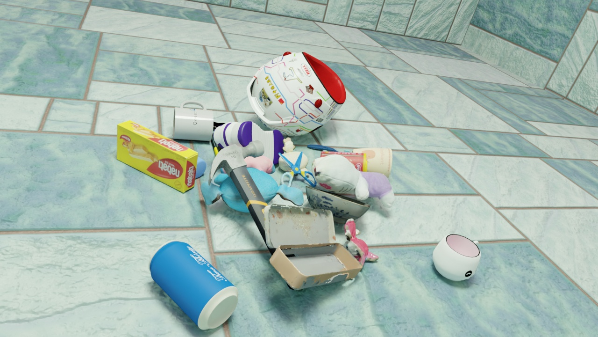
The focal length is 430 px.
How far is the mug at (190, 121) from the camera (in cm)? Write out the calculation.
Edge pixels: (173, 121), (213, 121)
Actual size ≈ 10.9 cm
Size in the image = 213 − 173 = 40 px
Depth = focal length × actual size ÷ size in the image = 430 × 10.9 ÷ 40 = 117.2 cm
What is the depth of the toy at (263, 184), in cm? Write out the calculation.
Edge pixels: (205, 201), (300, 190)
Actual size ≈ 21.4 cm
Size in the image = √((300 − 205)² + (201 − 190)²) = 96 px
Depth = focal length × actual size ÷ size in the image = 430 × 21.4 ÷ 96 = 95.9 cm
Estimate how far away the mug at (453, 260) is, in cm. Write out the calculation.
Edge pixels: (432, 257), (480, 257)
Actual size ≈ 10.2 cm
Size in the image = 480 − 432 = 48 px
Depth = focal length × actual size ÷ size in the image = 430 × 10.2 ÷ 48 = 91.4 cm
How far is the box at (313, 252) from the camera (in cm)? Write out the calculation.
Edge pixels: (269, 260), (359, 261)
Actual size ≈ 16.2 cm
Size in the image = √((359 − 269)² + (261 − 260)²) = 90 px
Depth = focal length × actual size ÷ size in the image = 430 × 16.2 ÷ 90 = 77.4 cm
